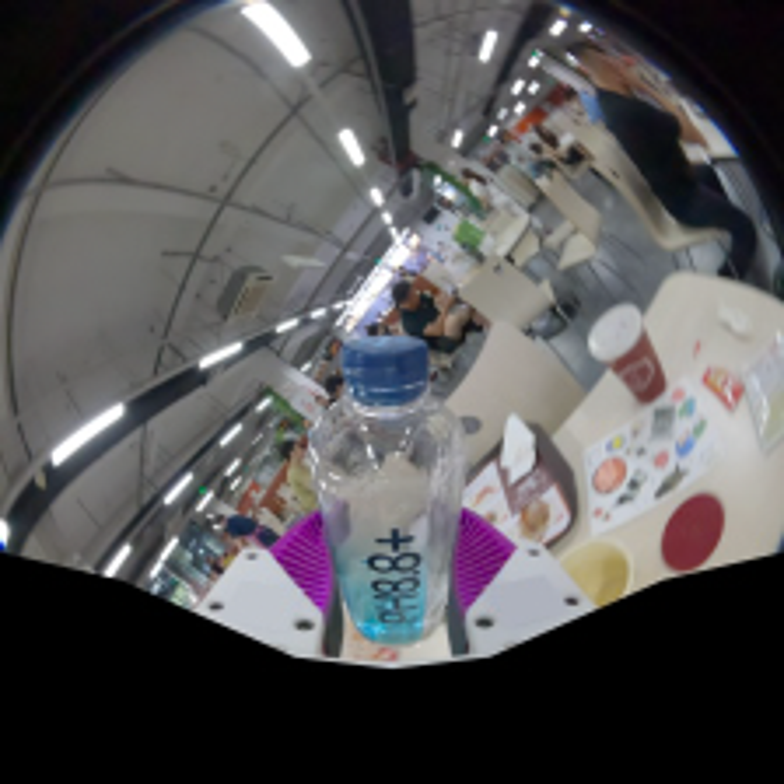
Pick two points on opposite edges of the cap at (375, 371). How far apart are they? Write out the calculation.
True size ≈ 2.4 cm
Endpoints: (344, 371), (425, 371)
Size in pixels = 425 - 344 = 81 px
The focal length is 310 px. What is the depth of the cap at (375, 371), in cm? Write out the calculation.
Distance = focal length · true size / size in pixels = 310 · 2.4 / 81 = 9.2 cm
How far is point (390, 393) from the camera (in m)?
0.091
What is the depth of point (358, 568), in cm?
10.3
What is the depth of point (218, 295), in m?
3.860
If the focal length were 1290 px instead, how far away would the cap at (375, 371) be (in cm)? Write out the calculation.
Distance = focal length · true size / size in pixels = 1290 · 2.4 / 81 = 38.2 cm
